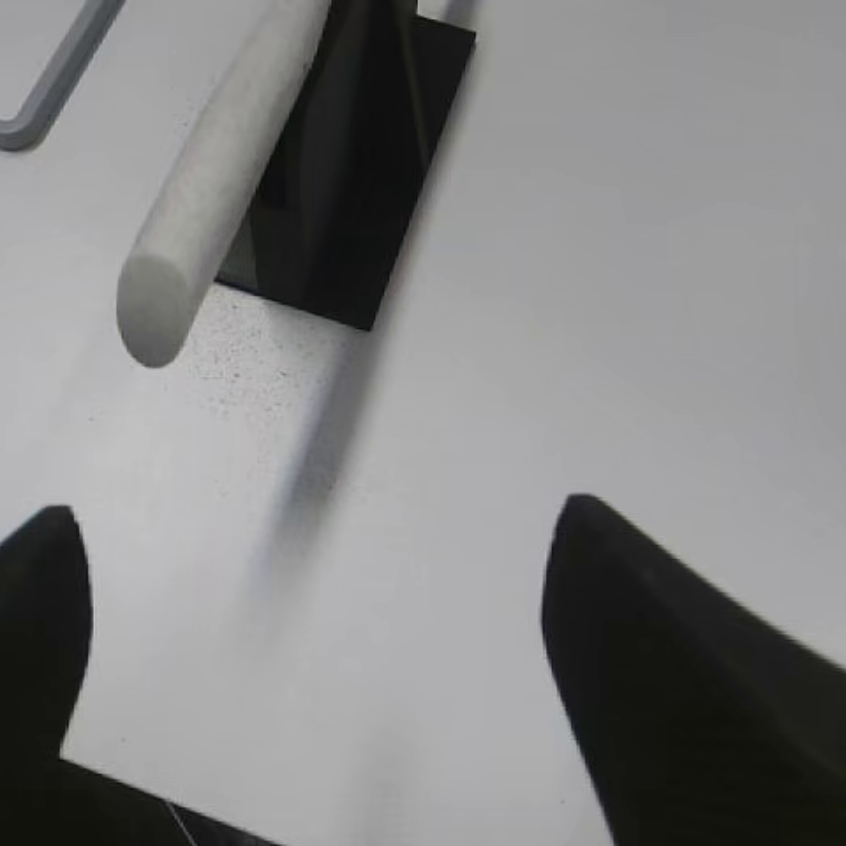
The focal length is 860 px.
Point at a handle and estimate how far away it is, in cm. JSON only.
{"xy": [184, 238], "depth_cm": 19.8}
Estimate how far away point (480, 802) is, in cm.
29.7
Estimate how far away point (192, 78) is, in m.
0.388
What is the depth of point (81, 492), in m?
0.328
